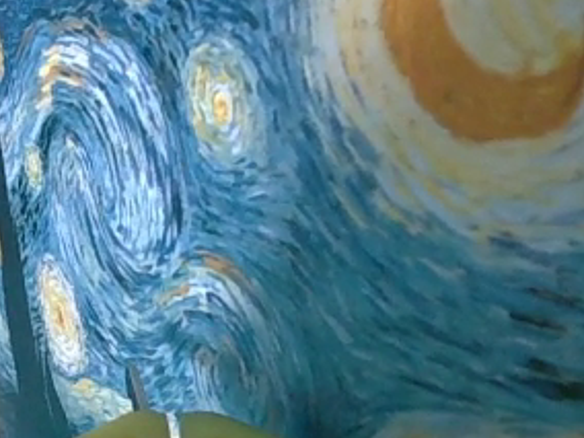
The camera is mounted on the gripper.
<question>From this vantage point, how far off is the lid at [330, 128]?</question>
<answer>7.7 cm.</answer>
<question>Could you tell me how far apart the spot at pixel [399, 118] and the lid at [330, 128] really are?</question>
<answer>0.9 cm.</answer>
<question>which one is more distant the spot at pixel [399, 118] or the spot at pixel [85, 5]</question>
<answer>The spot at pixel [85, 5].</answer>
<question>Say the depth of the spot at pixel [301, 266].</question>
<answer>8.5 cm.</answer>
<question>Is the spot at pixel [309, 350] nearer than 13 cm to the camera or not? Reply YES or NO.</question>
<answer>YES.</answer>
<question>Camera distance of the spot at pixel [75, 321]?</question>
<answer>14.0 cm.</answer>
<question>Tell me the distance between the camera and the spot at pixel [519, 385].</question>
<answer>6.5 cm.</answer>
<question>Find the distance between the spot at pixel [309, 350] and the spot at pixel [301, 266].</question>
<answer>0.9 cm.</answer>
